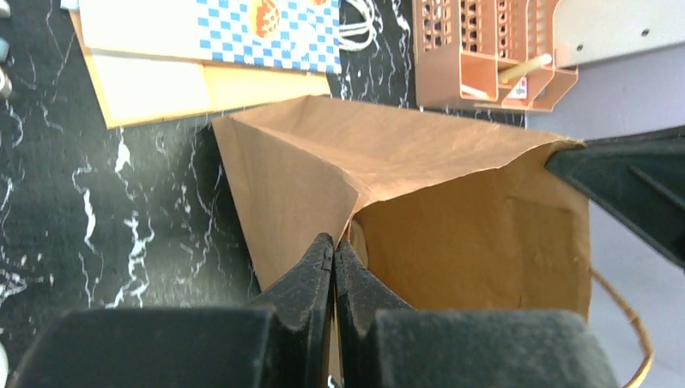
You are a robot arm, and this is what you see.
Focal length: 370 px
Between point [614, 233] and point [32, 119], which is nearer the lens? Point [32, 119].
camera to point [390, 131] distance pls Around 8.9 in.
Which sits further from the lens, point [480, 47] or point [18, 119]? Point [480, 47].
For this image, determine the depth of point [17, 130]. Around 13.0 in.
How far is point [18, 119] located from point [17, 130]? Around 0.4 in.
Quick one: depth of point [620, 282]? Around 27.0 in.
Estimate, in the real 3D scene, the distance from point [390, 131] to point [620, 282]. Around 27.5 in.
